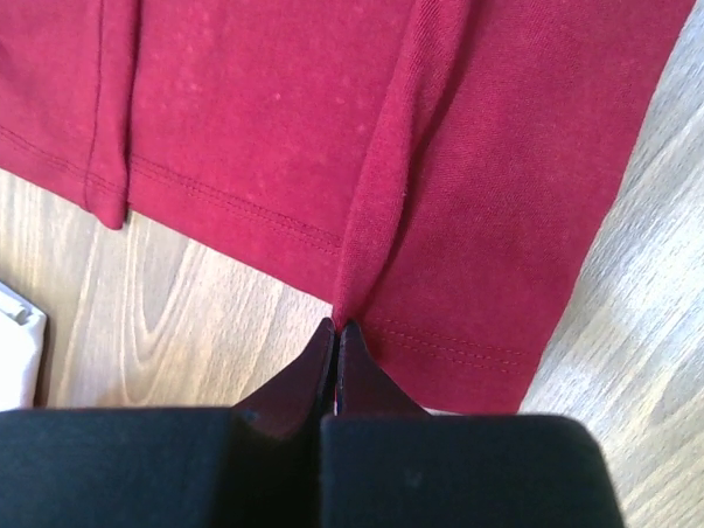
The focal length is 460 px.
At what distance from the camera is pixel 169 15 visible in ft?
0.623

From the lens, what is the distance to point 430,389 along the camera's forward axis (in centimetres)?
17.2

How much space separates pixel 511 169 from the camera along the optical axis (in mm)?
147

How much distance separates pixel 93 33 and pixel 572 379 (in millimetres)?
245

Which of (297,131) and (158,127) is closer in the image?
(297,131)

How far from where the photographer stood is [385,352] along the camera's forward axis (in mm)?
174

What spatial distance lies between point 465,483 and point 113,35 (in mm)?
231

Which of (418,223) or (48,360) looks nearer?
(418,223)

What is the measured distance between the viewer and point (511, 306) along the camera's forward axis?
6.19 inches

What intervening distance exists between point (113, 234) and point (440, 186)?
179mm

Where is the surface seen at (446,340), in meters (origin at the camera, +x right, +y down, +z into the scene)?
(0.035, 0.028, 0.167)

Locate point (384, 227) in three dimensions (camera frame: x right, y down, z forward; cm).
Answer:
(1.2, -1.3, 16.5)

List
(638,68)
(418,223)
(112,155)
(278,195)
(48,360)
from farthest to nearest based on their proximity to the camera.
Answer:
1. (48,360)
2. (112,155)
3. (278,195)
4. (418,223)
5. (638,68)

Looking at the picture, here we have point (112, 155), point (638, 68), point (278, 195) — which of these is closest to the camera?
point (638, 68)

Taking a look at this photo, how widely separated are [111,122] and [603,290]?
0.218 metres

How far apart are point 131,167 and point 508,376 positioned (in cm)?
19.2

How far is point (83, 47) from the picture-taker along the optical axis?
0.208m

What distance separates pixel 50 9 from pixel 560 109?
22.4cm

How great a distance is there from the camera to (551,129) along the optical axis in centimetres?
14.0

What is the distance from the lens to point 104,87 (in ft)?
0.683

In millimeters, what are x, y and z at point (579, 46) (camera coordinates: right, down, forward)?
(66, -63, 132)

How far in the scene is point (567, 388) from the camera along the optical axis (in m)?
0.166

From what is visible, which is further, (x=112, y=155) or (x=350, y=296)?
(x=112, y=155)
